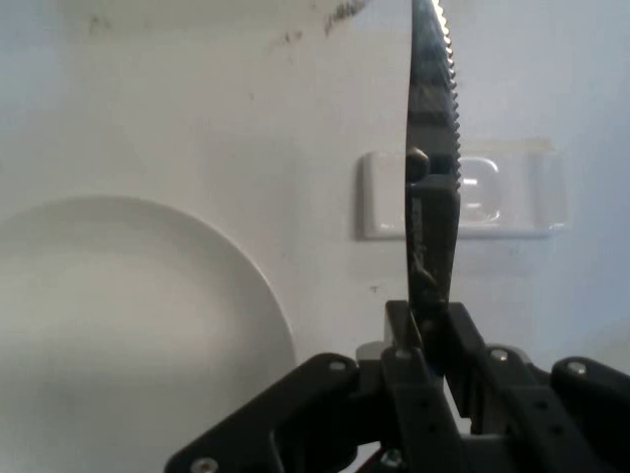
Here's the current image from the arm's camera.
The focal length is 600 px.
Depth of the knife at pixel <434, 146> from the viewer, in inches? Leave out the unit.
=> 6.3
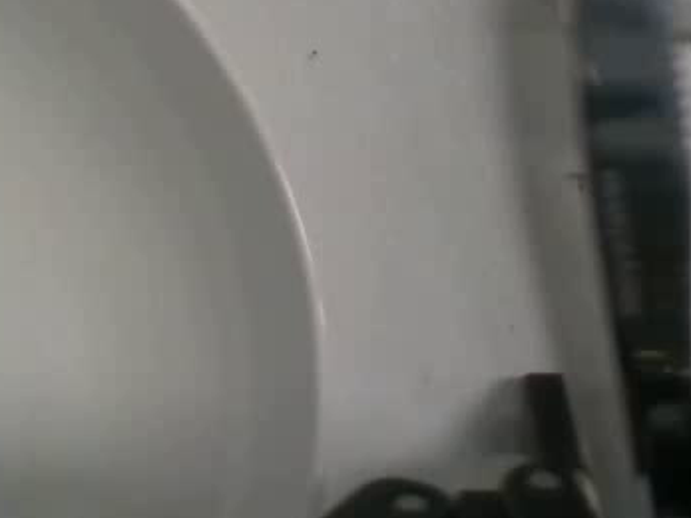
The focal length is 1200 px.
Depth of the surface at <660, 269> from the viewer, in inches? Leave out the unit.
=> 6.9
